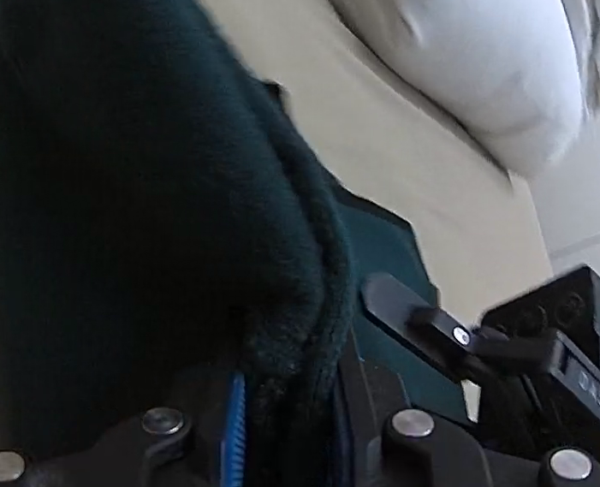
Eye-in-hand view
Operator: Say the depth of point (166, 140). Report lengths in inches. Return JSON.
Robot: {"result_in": 4.3}
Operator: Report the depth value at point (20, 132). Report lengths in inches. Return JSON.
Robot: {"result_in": 6.6}
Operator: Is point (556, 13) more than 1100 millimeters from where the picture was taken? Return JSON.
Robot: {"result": false}
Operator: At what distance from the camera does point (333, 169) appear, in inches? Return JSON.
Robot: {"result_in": 15.6}
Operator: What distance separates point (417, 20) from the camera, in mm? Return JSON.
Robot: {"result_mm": 501}
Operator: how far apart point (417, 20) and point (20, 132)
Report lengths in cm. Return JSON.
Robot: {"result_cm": 44.6}
